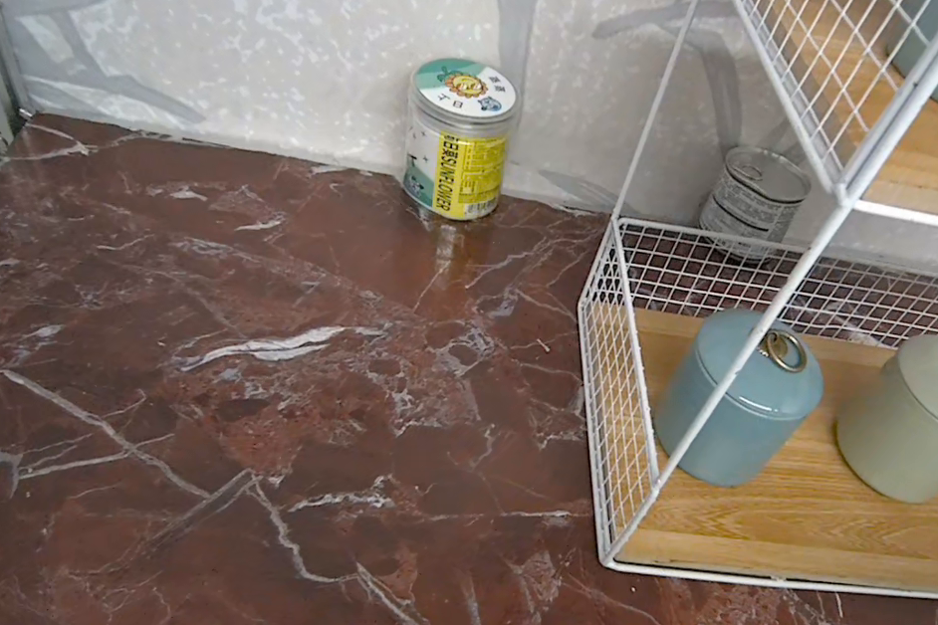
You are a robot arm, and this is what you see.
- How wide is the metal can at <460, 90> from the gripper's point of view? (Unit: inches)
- Roughly 2.9 in.
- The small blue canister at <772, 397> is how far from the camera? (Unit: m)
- Roughly 0.362 m.
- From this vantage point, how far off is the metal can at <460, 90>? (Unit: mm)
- Roughly 493 mm.
